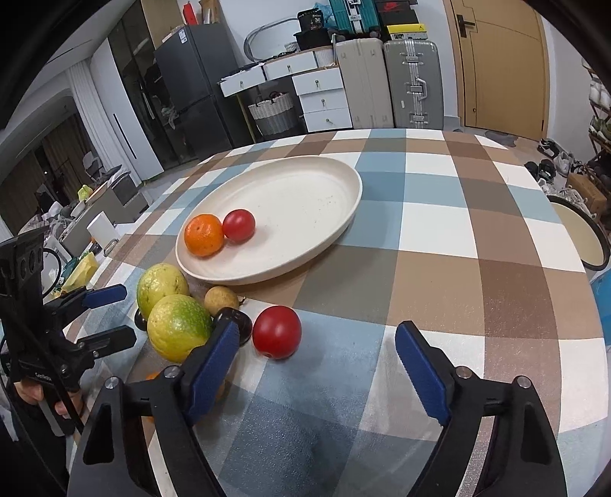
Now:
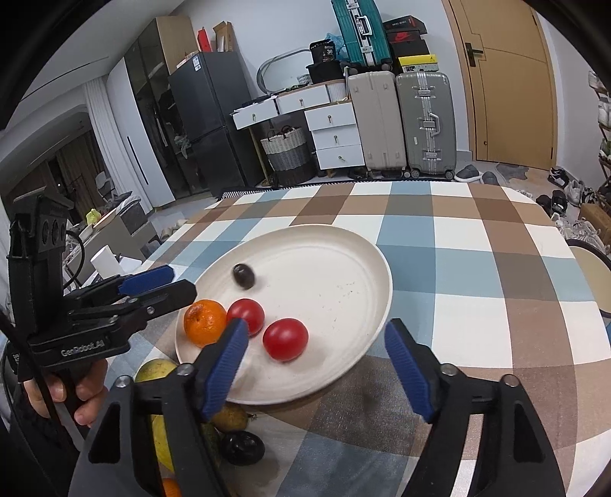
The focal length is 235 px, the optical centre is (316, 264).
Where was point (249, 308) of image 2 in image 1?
[241, 215]
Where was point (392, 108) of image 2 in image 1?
[379, 73]
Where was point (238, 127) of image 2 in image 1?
[225, 95]
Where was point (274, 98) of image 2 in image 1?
[261, 65]
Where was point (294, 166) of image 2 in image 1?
[282, 130]
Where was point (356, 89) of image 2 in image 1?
[343, 55]
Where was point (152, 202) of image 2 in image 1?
[141, 175]
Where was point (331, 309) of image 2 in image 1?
[312, 215]
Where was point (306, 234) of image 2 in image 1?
[291, 166]
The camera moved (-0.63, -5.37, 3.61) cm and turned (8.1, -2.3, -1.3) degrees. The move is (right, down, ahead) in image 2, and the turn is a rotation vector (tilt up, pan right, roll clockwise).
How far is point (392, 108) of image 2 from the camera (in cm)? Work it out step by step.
In image 1: (379, 73)
Lens distortion: too large to triangulate
Depth by eye ≈ 131.6 cm
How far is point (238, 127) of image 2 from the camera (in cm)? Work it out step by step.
In image 1: (225, 95)
Lens distortion: too large to triangulate
Depth by eye ≈ 167.0 cm
